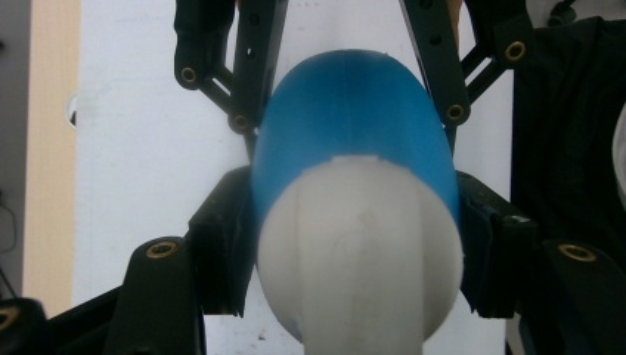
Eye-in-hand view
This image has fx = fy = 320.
### what's the real distance the spot at 18,92 to the cap located at 360,250
~61.9 inches

### What's the depth of the spot at 214,269 in this frame?
Depth: 2.8 inches.

### So how far is the spot at 216,283 from the spot at 601,82?
Just about 19.5 inches.

### what depth is the cap located at 360,250 at
Maybe 2.0 inches.

### I need to know: is the spot at 487,39 nearer the camera than the spot at 601,82 is? Return a boolean.
True

### Say how far the spot at 214,269 is from the spot at 487,39.
Close to 3.8 inches.

### how far behind the spot at 216,283, depth-wise, is the spot at 18,92?
42.6 inches behind.

### How far is the spot at 207,293 from me, looking through this camera?
The spot at 207,293 sits about 2.9 inches away.

